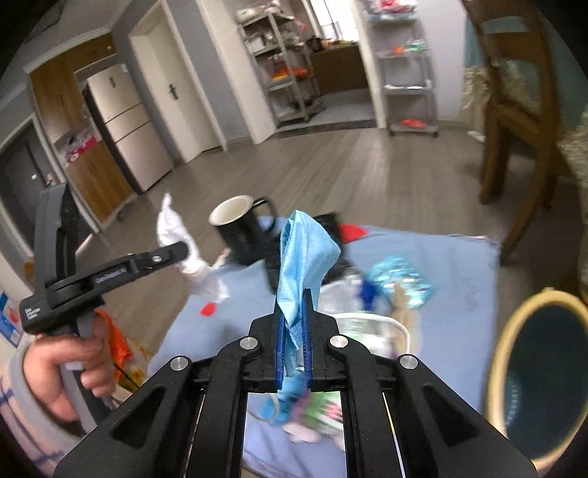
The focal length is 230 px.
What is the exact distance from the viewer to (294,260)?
11.5cm

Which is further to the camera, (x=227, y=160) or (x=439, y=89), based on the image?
(x=227, y=160)

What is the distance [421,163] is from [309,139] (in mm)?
931

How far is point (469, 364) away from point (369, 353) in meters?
0.248

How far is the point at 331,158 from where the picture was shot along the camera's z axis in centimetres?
124.8

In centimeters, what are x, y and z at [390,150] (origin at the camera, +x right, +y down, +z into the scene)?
(54.1, -51.9, 112.1)

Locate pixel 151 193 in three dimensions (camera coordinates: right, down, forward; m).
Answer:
(-1.562, -0.536, 2.080)

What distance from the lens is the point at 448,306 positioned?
0.253 metres

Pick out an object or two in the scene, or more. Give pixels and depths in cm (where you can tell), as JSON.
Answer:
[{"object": "light blue wipe", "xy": [305, 254], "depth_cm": 11.8}, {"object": "white tissue", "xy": [176, 235], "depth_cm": 20.2}, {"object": "shiny blue wrapper", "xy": [397, 279]}]

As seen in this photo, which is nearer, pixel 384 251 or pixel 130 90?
pixel 384 251

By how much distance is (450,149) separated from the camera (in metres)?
0.975

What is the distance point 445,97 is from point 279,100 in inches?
68.55

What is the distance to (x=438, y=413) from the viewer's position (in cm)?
4.4

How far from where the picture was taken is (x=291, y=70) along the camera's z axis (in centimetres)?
166.5

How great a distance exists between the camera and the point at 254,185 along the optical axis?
128.4 cm

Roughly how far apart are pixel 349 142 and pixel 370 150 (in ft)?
0.742

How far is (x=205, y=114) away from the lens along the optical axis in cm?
218.2

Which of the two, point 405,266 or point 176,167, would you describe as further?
point 176,167
